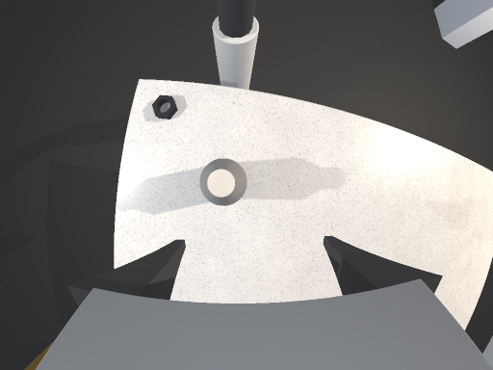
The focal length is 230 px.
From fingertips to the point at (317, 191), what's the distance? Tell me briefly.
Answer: Around 295 mm to the point at (317, 191).
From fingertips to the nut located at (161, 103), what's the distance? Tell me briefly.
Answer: Around 339 mm to the nut located at (161, 103).
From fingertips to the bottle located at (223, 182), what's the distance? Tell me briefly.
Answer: Around 121 mm to the bottle located at (223, 182).
